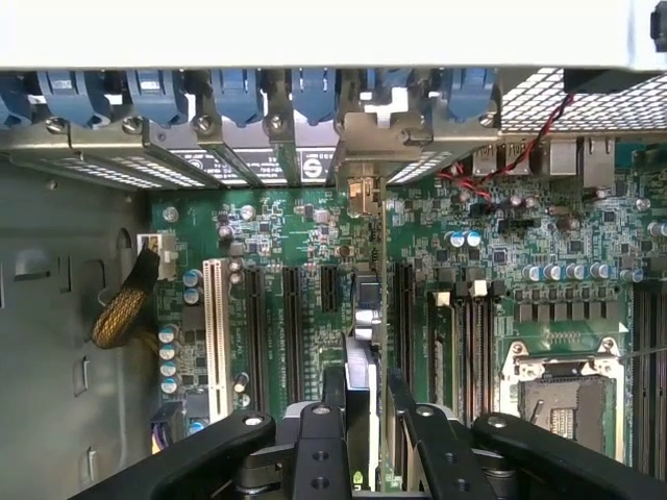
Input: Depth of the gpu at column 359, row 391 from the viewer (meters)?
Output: 0.128 metres
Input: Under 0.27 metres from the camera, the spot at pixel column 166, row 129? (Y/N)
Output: Y
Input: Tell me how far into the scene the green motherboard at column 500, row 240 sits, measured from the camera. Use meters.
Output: 0.233 metres
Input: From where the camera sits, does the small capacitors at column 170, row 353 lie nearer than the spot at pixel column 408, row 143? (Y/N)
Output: N
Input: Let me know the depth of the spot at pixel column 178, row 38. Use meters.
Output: 0.073 metres
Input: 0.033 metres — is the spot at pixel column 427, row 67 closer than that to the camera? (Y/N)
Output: N
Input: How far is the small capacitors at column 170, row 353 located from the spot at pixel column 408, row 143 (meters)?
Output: 0.168 metres
